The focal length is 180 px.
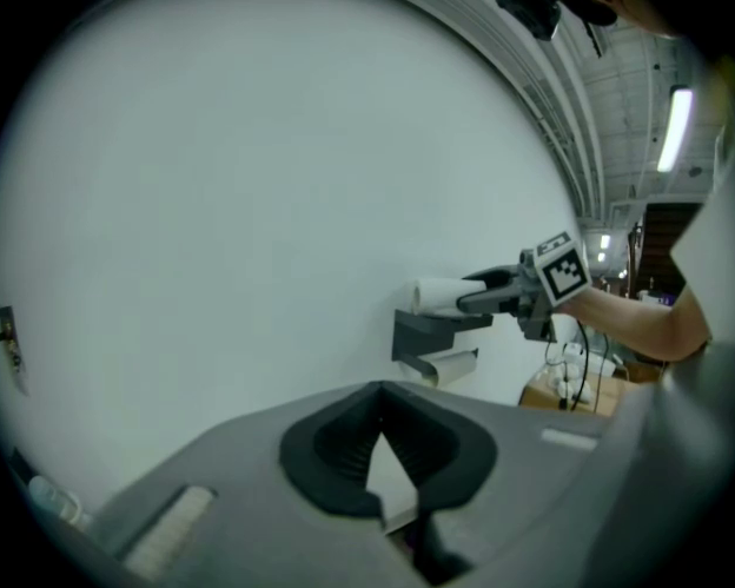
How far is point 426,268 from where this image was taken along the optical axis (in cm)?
30.5

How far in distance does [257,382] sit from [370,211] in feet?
0.952

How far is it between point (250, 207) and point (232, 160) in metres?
0.074

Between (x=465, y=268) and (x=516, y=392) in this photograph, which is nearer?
(x=465, y=268)

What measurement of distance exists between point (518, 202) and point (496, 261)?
12.64 inches

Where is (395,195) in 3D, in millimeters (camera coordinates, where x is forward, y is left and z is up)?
(267, -45, 162)

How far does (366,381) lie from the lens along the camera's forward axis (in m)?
0.273

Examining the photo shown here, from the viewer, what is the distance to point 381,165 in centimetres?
25.2

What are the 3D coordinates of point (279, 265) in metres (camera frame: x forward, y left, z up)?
(0.207, 0.109, 0.035)

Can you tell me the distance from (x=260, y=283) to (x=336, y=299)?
9.9cm

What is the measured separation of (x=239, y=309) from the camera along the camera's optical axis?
0.190m

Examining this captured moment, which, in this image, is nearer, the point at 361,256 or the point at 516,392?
the point at 361,256

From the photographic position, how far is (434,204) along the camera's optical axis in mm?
303

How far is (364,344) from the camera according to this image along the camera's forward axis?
265 millimetres

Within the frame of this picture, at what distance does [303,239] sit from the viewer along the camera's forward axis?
0.216 meters

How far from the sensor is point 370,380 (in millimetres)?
275

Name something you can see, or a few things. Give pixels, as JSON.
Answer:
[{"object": "dark holder", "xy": [428, 336]}]

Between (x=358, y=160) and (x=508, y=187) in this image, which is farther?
(x=508, y=187)
